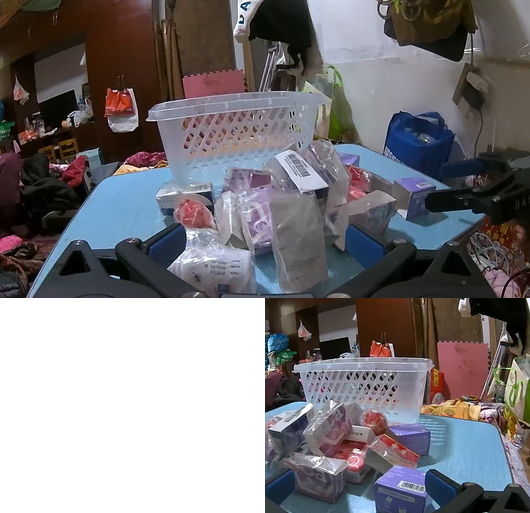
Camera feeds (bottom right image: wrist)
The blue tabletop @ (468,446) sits 0.327 m from the camera.
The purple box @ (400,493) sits 0.166 m from the camera.
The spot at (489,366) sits 2.613 m from the camera.
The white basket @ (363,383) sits 0.362 m from the camera.
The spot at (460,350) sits 2.671 m from the camera.
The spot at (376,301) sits 2.441 m from the camera.
